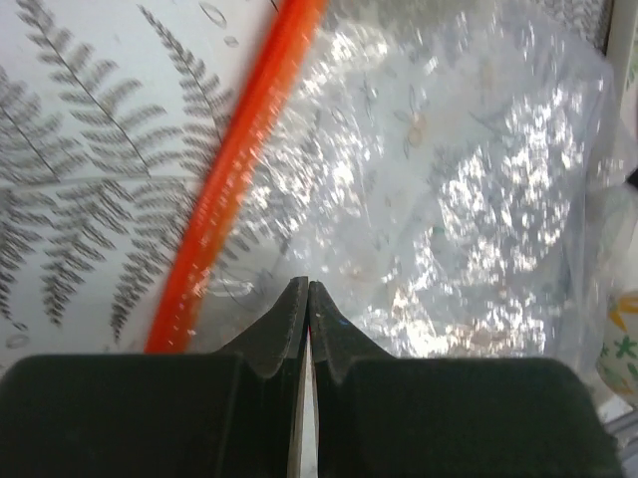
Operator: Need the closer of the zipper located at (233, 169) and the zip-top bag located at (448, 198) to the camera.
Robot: the zipper
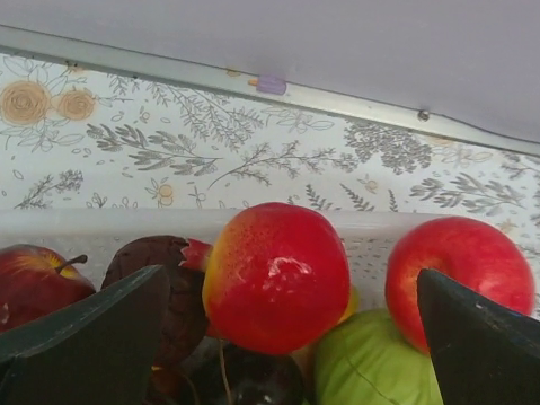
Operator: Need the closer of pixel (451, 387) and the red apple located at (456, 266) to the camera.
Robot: pixel (451, 387)
